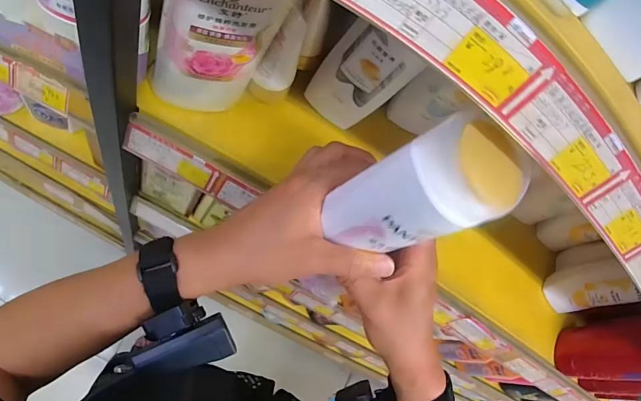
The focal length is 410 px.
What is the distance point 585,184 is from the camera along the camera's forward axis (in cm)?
16.9

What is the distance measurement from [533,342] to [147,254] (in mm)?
475

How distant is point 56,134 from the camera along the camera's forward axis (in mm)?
505

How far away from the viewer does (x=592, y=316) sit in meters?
0.506

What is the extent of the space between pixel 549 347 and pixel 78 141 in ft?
2.366

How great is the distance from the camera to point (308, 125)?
396 millimetres

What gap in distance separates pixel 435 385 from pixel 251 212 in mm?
194

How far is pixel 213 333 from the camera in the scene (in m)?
0.249

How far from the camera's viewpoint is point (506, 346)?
45.2 cm

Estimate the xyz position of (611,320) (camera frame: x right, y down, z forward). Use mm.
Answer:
(434, 151, 472)

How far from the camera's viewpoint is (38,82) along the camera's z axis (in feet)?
1.018

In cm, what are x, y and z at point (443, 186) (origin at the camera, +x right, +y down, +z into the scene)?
(5.7, -0.7, 18.6)

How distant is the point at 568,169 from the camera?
0.168m

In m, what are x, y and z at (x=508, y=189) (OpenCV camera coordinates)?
(0.093, -0.008, 0.189)

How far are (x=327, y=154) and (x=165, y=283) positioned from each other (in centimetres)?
14.5

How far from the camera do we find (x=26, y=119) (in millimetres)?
489
